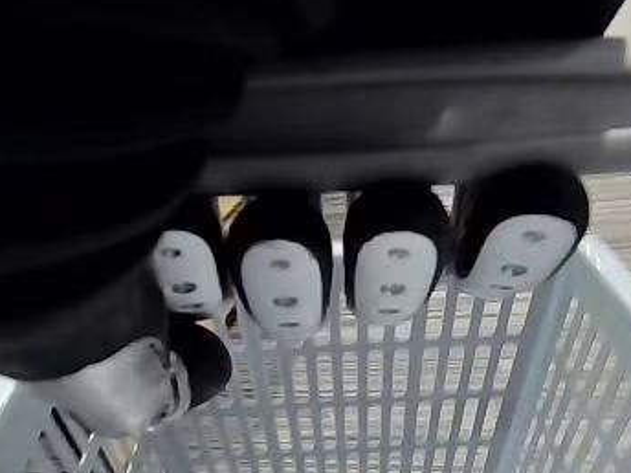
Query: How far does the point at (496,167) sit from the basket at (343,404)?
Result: about 27.5 cm
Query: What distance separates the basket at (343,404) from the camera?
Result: about 33.0 cm
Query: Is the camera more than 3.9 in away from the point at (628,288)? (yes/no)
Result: yes
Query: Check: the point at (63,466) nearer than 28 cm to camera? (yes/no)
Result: yes
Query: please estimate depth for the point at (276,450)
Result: about 34.3 cm
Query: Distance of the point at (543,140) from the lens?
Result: about 7.6 cm
